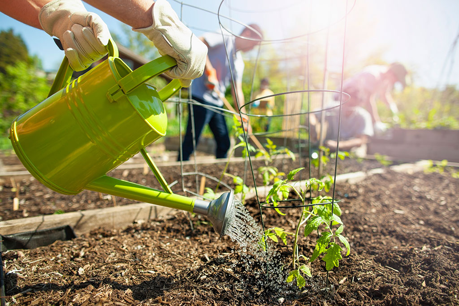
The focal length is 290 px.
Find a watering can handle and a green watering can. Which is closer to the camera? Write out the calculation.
Watering can handle: pixel (68, 71), depth: about 57.8 cm
Green watering can: pixel (105, 135), depth: about 48.5 cm
Compare the depths: 48.5 < 57.8
Closer: green watering can
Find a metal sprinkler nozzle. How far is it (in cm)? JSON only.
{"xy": [217, 211], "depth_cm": 51.9}
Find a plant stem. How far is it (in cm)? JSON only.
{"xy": [297, 233], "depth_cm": 64.0}
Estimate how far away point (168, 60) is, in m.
0.485
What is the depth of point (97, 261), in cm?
70.6
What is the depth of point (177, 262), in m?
0.720
